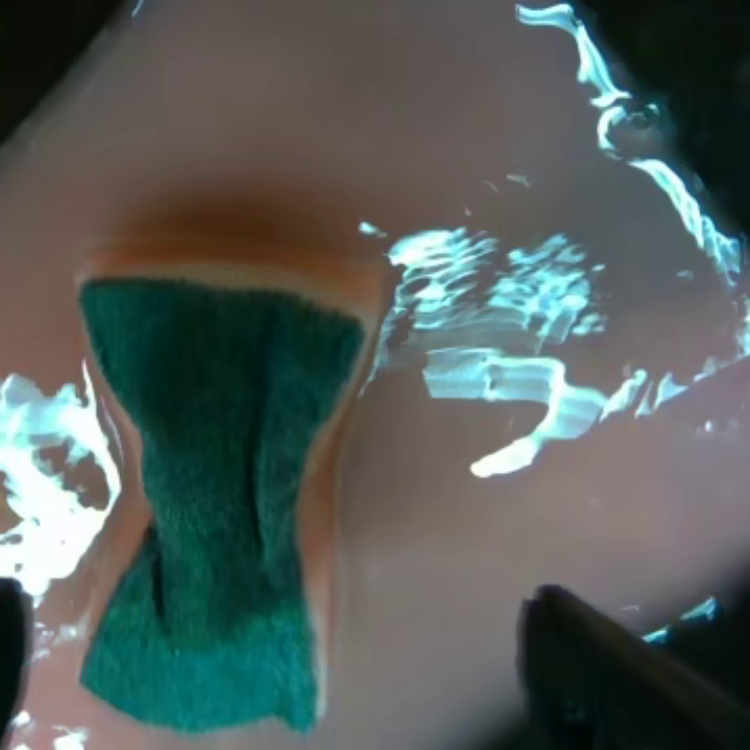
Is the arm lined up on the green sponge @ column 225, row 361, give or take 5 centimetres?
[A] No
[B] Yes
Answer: B
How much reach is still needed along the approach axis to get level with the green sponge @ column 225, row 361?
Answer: 0.026 metres.
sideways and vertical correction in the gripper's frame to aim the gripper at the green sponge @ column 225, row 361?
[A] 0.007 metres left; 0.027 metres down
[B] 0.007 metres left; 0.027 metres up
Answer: B
